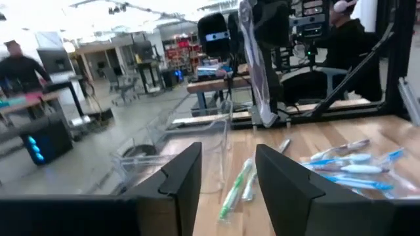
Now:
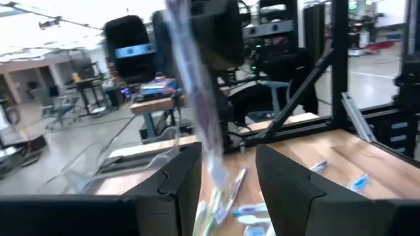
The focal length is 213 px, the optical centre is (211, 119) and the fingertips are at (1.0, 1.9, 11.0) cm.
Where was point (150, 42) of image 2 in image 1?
[227, 30]
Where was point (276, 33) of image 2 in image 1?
[313, 23]
